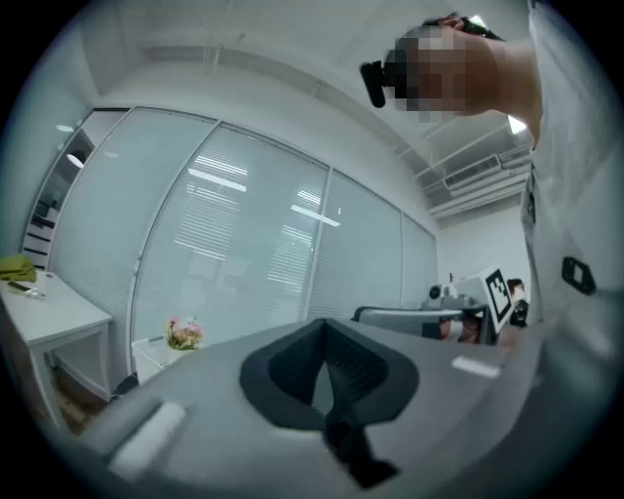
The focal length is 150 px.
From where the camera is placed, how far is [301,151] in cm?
120.3

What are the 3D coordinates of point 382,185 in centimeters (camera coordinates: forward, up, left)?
(166.1, 77.2, -80.8)

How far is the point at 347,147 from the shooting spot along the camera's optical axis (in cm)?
152.3

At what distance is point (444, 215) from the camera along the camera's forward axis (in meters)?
2.032

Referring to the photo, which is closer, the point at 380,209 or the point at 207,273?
the point at 207,273

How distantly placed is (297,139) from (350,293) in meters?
1.499

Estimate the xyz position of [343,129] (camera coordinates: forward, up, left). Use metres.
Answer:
(1.586, 1.539, -0.337)

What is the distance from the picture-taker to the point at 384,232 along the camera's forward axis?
1504 mm

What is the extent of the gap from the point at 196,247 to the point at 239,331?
583 millimetres

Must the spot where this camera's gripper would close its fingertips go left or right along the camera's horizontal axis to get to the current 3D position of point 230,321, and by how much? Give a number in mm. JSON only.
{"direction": "left", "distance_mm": 537}

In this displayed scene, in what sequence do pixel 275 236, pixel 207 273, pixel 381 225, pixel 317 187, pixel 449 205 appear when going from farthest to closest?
pixel 449 205, pixel 381 225, pixel 317 187, pixel 275 236, pixel 207 273

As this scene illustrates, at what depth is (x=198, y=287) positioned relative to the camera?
718mm

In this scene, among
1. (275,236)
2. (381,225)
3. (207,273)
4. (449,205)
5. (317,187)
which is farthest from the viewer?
(449,205)

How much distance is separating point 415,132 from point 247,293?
2.652 metres

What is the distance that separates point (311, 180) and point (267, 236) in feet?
2.077

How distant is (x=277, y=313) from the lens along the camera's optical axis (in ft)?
2.940

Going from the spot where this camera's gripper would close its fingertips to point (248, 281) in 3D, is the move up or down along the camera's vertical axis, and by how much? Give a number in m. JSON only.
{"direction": "down", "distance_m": 0.158}

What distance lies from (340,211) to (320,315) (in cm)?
87.6

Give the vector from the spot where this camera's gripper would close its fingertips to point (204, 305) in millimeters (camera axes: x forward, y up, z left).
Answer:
(603, -292, 681)

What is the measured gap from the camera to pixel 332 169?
1341 millimetres

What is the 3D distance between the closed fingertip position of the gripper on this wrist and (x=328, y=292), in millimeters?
1008

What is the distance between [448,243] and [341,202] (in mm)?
2142

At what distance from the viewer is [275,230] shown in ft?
3.271

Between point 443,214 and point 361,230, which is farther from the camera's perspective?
point 443,214

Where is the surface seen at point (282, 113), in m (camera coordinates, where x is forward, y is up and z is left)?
(1.210, 1.421, 0.374)

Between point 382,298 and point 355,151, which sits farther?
point 355,151

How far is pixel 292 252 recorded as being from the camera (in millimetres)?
1024
